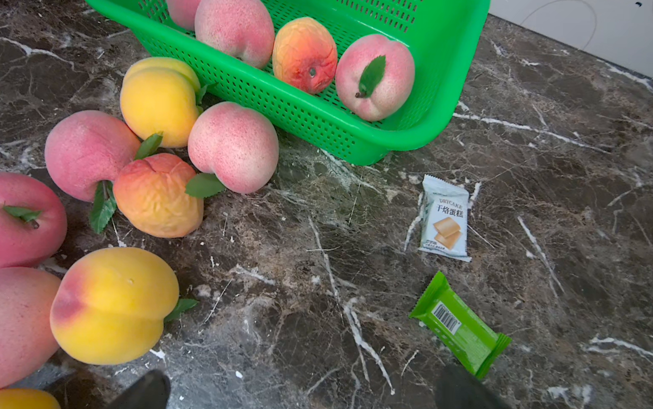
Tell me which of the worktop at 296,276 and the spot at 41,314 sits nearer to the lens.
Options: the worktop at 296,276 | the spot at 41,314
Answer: the spot at 41,314
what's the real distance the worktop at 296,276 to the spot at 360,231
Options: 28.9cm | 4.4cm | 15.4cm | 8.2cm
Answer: 8.2cm
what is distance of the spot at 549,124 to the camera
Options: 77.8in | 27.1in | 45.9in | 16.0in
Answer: 16.0in
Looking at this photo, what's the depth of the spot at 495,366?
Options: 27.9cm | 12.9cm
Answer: 27.9cm
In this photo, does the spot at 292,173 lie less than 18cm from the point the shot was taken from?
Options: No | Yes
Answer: No
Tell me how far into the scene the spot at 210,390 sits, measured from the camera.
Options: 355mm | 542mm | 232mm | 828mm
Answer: 232mm
